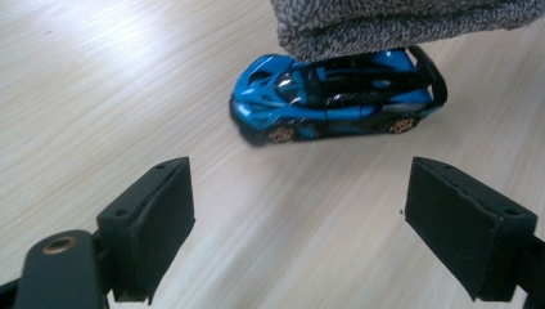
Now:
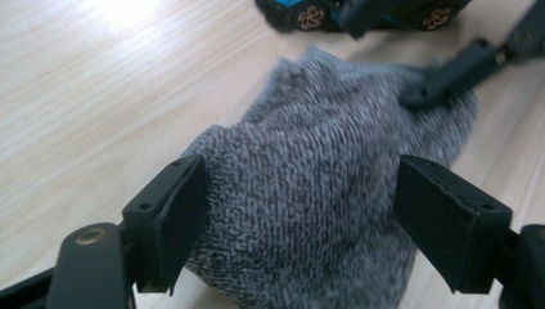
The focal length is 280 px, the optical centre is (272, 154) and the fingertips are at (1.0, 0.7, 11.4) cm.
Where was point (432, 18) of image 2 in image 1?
[398, 125]
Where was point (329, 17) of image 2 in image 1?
[299, 132]
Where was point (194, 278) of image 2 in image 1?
out of view
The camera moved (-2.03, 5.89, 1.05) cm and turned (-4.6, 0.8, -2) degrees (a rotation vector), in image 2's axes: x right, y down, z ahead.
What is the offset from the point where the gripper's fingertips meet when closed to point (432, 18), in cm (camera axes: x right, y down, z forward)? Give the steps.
In image 1: (398, 125)
Lens distortion: small
Without the rotation = (398, 125) rotated by (4.6, -0.8, 2) degrees = (396, 107)
Shift in y = 107 - 18 = 89 px
Pixels from centre = 107 - 154 = -47 px
Depth = (focal length * move down - pixels from centre * move ahead) / shift = (280 * 5.89 - (-47) * 1.05) / 89 = (1649.2 - (-49.35)) / 89 = 1698.55 / 89 = 19.1 cm
Right of the camera = (x - centre x) * depth / focal length = (432 - 272) * 19.1 / 280 = 10.9 cm
Down from the camera = (y - centre y) * depth / focal length = (18 - 154) * 19.1 / 280 = -9.3 cm
From the fingertips = (right, down, depth) - fingertips = (10.9, -9.3, 19.1) - (1.0, 0.7, 11.4) = (9.9, -10.0, 7.7) cm
Between the fingers? no
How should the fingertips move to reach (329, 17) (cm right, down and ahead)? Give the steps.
In image 1: (299, 132)
Lens distortion: small
Without the rotation = (299, 132) rotated by (4.6, -0.8, 2) degrees = (296, 110)
Shift in y = 110 - 17 = 93 px
Pixels from centre = 110 - 154 = -44 px
Depth = (focal length * move down - pixels from centre * move ahead) / shift = (280 * 5.89 - (-44) * 1.05) / 93 = (1649.2 - (-46.2)) / 93 = 1695.4 / 93 = 18.2 cm
Right of the camera = (x - centre x) * depth / focal length = (329 - 272) * 18.2 / 280 = 3.7 cm
Down from the camera = (y - centre y) * depth / focal length = (17 - 154) * 18.2 / 280 = -8.9 cm
From the fingertips = (right, down, depth) - fingertips = (3.7, -8.9, 18.2) - (1.0, 0.7, 11.4) = (2.7, -9.6, 6.8) cm
Between the fingers? no
